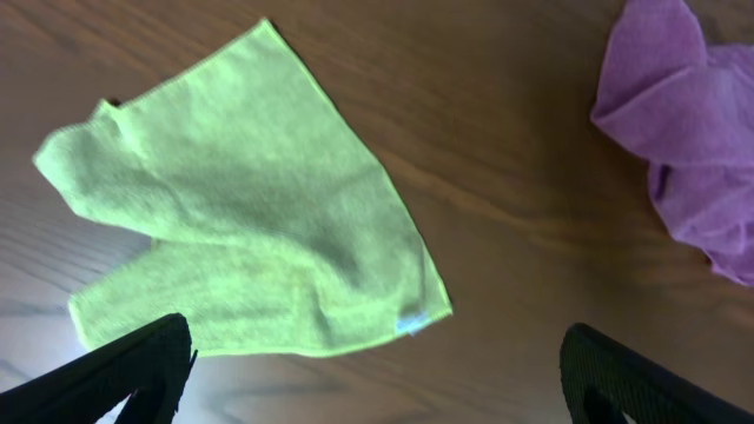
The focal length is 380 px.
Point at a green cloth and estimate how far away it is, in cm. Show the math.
Position in the image: (226, 166)
Edge pixels: (72, 311), (374, 158)
Span in the image = √((374 − 72)² + (311 − 158)²) = 339 px
Physical span ≈ 26.8 cm
Depth = focal length × physical span / span in the image = 380 × 26.8 / 339 = 30.0 cm
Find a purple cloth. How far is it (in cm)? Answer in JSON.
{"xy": [674, 107], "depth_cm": 32.8}
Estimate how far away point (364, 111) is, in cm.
33.3
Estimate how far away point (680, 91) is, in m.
0.323
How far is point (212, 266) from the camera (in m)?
0.307
